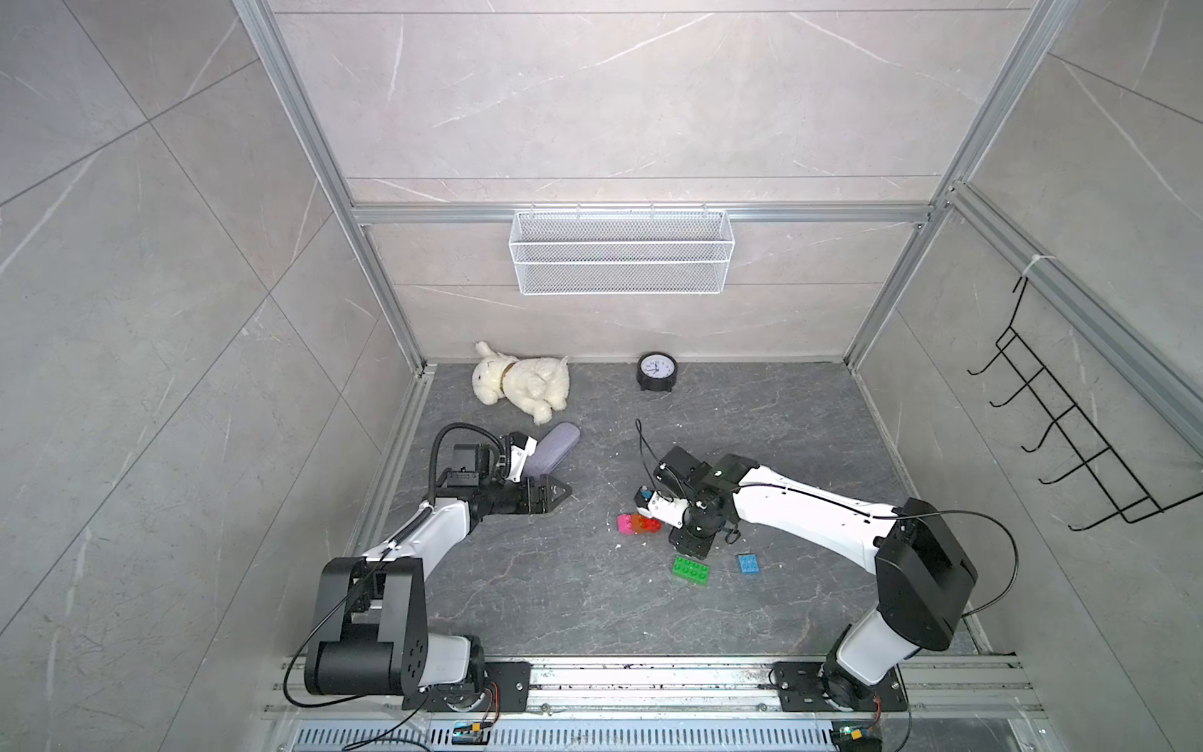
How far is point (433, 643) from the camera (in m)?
0.552
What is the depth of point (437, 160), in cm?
86.6
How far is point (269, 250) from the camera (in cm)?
74.2
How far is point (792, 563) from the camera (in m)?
0.889
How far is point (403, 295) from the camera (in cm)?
110.8
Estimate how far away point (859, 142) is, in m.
0.848
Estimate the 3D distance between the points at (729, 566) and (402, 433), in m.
0.815
